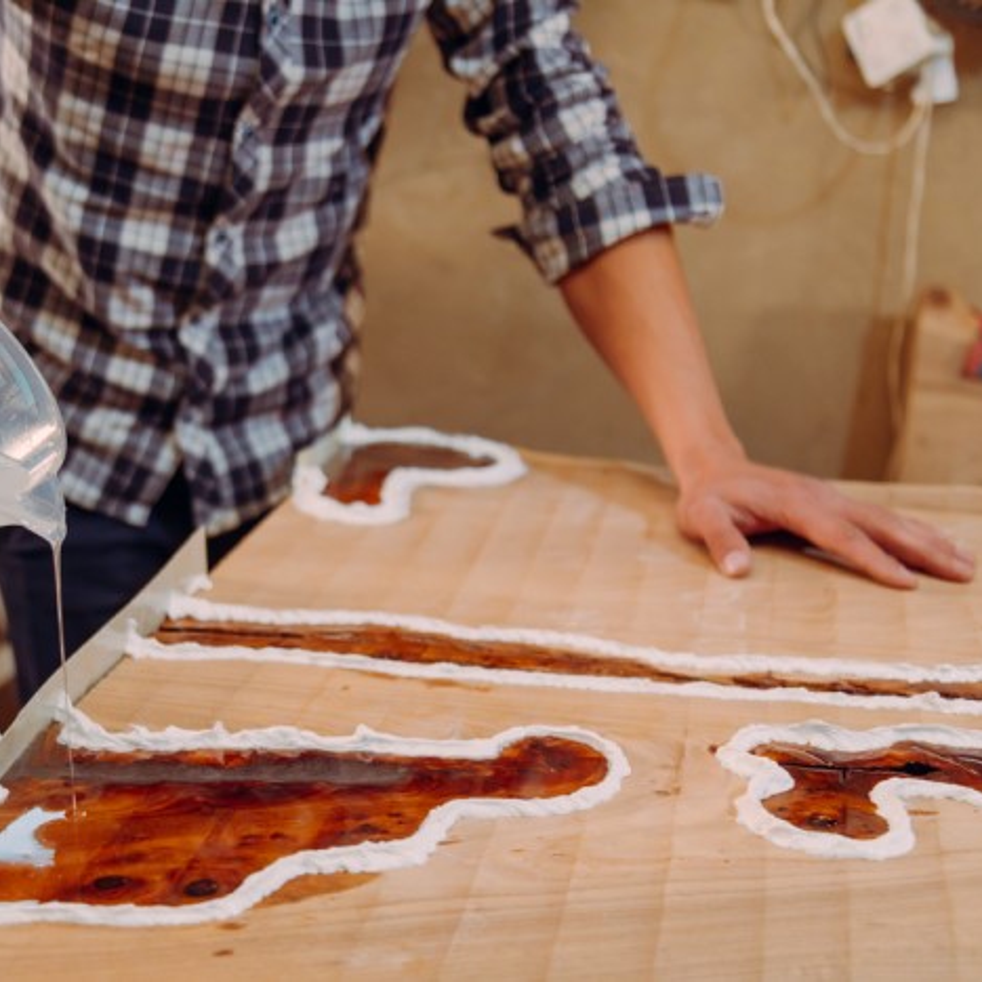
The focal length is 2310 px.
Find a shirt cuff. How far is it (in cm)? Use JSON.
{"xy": [612, 217], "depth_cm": 137.9}
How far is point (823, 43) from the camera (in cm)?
182.4
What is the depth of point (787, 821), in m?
1.006
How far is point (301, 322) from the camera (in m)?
1.446
